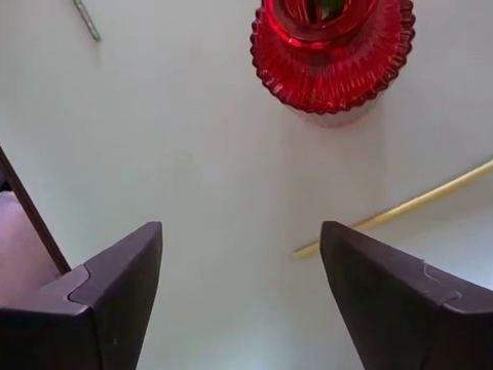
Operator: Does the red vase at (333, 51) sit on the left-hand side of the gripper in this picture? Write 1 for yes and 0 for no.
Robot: 0
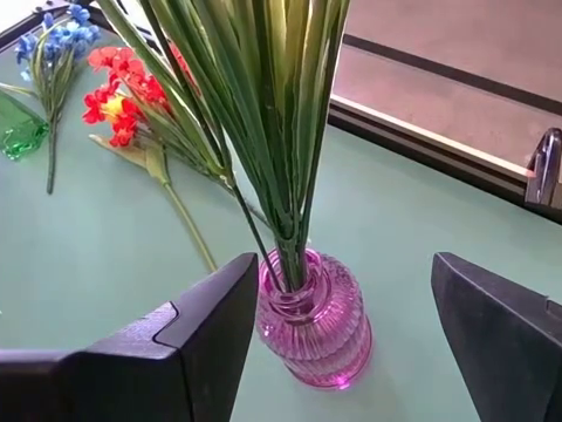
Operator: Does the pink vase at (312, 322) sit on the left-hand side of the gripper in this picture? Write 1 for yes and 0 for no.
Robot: 1
